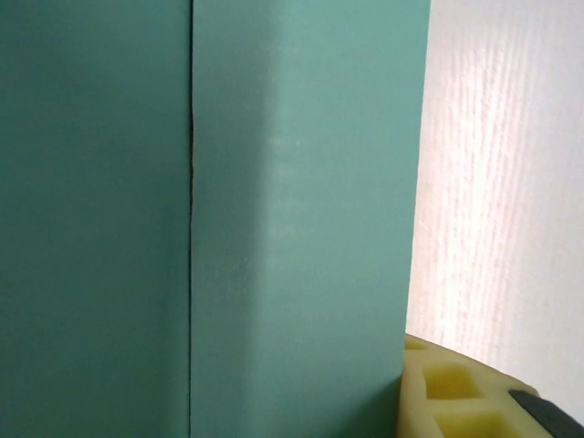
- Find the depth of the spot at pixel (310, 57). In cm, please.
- 6.0 centimeters
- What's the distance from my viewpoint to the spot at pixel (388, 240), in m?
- 0.069 meters
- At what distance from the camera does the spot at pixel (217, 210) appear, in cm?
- 6.5 centimeters
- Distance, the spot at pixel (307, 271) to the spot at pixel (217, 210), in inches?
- 0.8 inches
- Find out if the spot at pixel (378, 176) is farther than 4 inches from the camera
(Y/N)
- N
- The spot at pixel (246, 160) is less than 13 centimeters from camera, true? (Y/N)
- Y
